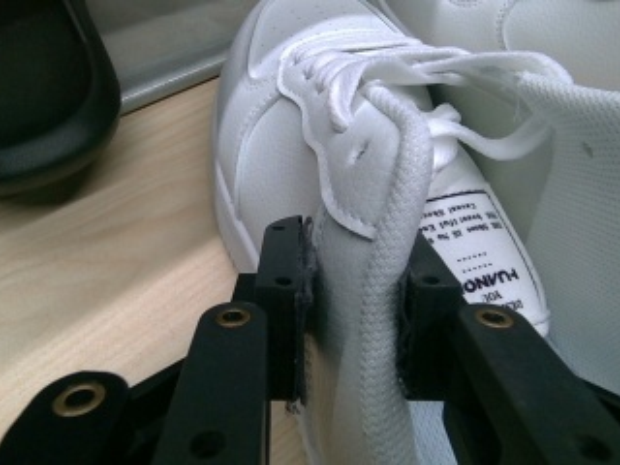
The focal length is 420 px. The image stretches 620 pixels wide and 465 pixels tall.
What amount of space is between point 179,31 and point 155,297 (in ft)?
0.584

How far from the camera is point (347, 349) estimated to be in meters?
0.084

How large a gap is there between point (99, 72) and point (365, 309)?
16.6 cm

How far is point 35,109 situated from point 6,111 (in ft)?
0.035

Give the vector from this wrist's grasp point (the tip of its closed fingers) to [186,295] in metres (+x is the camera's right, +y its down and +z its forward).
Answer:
(-0.057, 0.019, 0.053)

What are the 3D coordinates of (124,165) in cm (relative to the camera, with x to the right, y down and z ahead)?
(-9.0, -3.2, 20.1)

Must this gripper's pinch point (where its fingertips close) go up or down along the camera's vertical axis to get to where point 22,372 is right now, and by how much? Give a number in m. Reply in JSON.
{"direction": "down", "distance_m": 0.043}

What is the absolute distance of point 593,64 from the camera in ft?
0.577

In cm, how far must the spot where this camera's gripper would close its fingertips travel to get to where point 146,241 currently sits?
10.2

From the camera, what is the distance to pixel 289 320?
0.251ft

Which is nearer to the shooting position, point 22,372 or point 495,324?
point 495,324

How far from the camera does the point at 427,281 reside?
7.7cm

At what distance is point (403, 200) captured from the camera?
81 mm

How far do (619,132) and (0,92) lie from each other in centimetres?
21.2

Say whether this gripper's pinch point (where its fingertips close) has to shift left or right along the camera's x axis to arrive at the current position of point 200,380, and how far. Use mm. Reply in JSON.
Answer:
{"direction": "left", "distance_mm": 23}

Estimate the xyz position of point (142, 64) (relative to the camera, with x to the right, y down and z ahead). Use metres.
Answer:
(-0.095, -0.095, 0.235)

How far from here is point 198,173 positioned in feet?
0.664

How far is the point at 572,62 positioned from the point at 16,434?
221 millimetres

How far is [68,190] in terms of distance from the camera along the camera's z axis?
189 mm

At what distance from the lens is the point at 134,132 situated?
8.41 inches

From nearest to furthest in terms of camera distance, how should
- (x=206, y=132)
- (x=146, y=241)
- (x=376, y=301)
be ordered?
(x=376, y=301)
(x=146, y=241)
(x=206, y=132)

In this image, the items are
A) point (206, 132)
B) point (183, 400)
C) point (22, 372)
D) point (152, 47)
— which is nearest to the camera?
point (183, 400)

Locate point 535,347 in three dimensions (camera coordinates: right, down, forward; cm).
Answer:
(3.4, 1.7, 6.4)

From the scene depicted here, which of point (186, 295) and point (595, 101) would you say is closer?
point (595, 101)

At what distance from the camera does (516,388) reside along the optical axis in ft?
0.185

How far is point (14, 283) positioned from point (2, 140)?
0.181 ft
